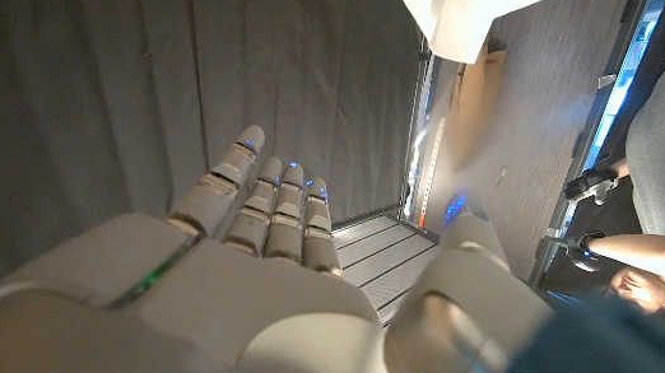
The depth of the point at 415,43 is 39.3 inches.
The depth of the point at 83,116 is 20.1 inches.
The depth at the point at 586,210 is 57.6 inches.
Looking through the camera, the point at 494,49 is about 70.0 inches away.
Comparing the point at 459,154 with the point at 344,108, the object at greater depth is the point at 459,154.
The camera sees the point at 96,172 at a depth of 21.3 inches.
The estimated distance from the point at 459,154 to the point at 586,210 is 30.5 inches.
